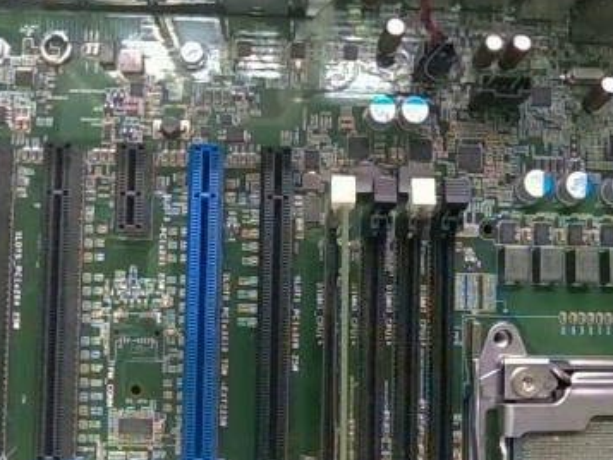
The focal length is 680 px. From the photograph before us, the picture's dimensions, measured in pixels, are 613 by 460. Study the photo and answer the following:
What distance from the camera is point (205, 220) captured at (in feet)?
0.645

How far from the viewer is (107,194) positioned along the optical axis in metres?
0.202

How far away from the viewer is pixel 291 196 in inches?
7.95

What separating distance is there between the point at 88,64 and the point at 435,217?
112 millimetres

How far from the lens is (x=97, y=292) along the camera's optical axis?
197 millimetres

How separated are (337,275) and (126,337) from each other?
0.211ft

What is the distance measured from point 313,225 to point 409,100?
0.149 feet

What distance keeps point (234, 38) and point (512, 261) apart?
0.106 metres

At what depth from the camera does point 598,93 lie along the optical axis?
202 millimetres

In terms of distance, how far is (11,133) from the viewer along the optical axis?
20.4 cm

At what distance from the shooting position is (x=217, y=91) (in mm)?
207

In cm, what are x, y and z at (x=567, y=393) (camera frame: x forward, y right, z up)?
(19.0, 7.5, -4.7)

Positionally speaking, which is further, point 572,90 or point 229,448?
point 572,90

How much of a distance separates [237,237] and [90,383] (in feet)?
0.198

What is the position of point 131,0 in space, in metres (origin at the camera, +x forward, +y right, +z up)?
(0.206, -0.051, 0.067)

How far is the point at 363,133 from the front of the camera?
0.207 m

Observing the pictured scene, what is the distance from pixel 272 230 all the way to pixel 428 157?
0.170 feet

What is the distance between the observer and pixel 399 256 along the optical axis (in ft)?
0.654

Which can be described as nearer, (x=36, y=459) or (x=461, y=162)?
(x=36, y=459)

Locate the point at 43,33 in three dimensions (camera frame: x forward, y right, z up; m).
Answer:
(0.208, -0.078, 0.058)

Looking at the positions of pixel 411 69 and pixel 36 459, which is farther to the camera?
pixel 411 69
